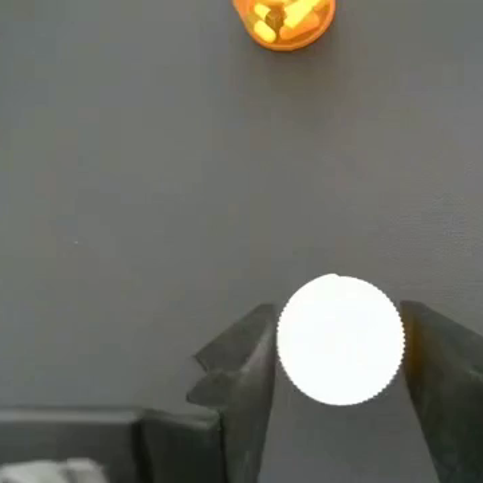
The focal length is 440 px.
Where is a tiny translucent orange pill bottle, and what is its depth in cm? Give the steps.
Pixel: (285, 22)
Edges: (244, 25), (329, 25)
Span in pixels = 329 - 244 = 85 px
Actual span ≈ 3.3 cm
Depth = focal length * actual span / span in pixels = 440 * 3.3 / 85 = 17.1 cm
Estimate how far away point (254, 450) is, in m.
0.078
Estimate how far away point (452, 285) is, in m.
0.149
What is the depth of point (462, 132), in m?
0.158
